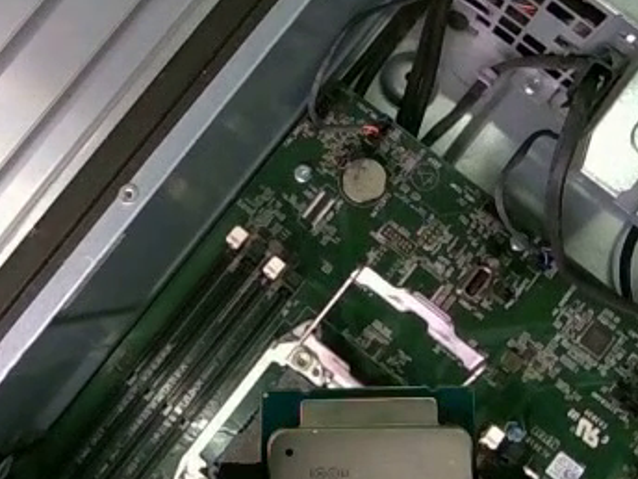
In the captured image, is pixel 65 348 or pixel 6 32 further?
pixel 6 32

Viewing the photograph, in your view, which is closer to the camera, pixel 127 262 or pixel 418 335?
pixel 127 262

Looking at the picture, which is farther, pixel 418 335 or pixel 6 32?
pixel 6 32

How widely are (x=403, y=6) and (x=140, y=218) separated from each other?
0.209 meters

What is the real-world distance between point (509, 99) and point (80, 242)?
9.01 inches

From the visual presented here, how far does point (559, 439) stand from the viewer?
32.5 cm

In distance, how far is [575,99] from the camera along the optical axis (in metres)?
0.261

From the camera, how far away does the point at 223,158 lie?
272mm

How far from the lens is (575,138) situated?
0.256 metres

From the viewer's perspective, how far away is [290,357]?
1.057 ft

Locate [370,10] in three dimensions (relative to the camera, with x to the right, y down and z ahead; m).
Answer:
(0.021, -0.095, 0.299)

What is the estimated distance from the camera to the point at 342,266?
330mm

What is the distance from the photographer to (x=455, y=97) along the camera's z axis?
1.142ft

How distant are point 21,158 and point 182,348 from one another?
0.131 meters

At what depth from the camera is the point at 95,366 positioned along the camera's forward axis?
13.04 inches

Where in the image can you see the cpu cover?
[429,323]

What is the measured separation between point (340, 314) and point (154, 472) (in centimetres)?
10.6

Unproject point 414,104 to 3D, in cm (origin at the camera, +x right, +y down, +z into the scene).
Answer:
(4.5, -6.3, 34.2)
